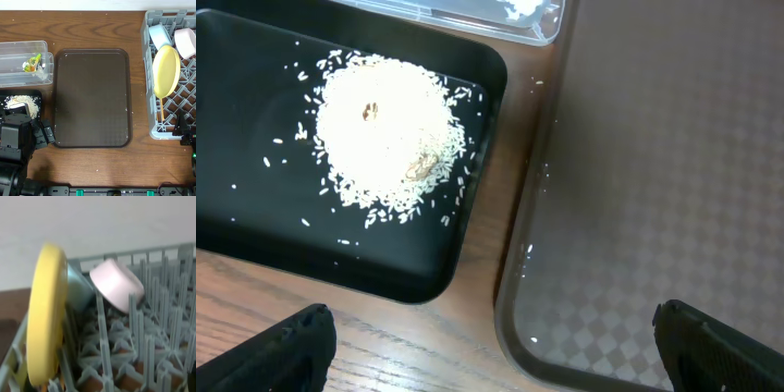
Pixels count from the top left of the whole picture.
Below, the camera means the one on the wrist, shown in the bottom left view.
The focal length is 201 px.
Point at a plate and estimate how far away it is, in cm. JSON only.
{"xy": [46, 313], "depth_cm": 18.4}
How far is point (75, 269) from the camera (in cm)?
51.0
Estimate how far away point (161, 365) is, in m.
0.285
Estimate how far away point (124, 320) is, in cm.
39.7
